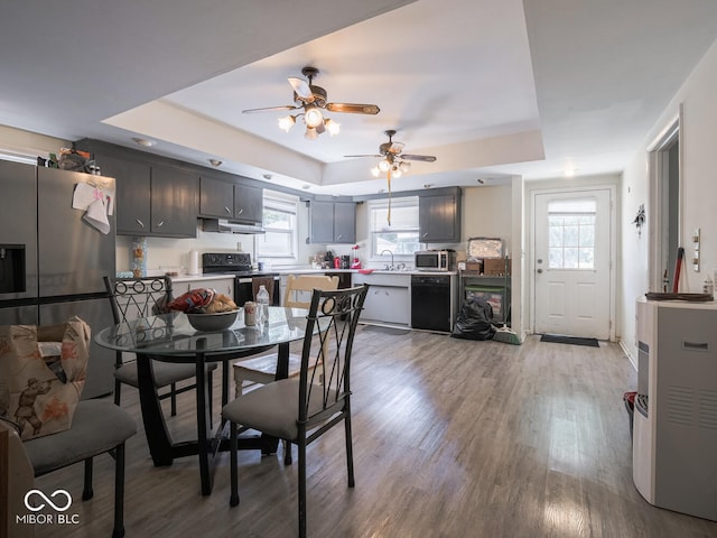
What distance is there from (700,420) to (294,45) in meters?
2.69

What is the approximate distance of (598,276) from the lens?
4832mm

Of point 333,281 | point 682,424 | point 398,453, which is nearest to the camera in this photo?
point 682,424

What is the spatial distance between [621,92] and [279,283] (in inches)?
163

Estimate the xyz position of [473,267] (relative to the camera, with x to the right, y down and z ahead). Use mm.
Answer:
(1692, -25, 5281)

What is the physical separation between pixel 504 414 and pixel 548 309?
309 cm

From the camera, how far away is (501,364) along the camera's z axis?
3.77m

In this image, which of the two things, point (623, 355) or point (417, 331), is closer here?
point (623, 355)

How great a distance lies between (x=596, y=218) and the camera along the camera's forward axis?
190 inches

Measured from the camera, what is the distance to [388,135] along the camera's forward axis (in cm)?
417

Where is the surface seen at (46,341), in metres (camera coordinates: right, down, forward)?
(-1.25, 0.29, 1.43)

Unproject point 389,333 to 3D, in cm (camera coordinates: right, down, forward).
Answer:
(45, 95, 528)

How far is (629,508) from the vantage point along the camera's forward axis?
1.64m

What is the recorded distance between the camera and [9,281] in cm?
251

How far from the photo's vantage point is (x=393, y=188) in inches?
224

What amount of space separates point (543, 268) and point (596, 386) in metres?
2.33

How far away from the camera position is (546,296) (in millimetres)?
5156

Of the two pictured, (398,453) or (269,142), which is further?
(269,142)

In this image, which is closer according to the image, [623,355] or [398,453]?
[398,453]

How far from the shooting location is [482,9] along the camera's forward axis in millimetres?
2066

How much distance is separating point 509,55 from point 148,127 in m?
3.08

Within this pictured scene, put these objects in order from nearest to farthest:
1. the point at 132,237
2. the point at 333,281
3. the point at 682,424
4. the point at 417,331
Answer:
the point at 682,424 → the point at 333,281 → the point at 132,237 → the point at 417,331

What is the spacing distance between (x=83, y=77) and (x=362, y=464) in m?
2.90
